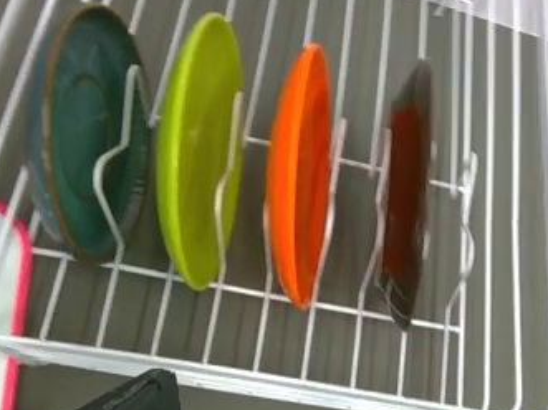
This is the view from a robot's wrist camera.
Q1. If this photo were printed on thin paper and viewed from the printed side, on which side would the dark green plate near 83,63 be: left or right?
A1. Left.

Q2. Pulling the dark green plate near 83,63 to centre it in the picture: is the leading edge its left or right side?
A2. Right.

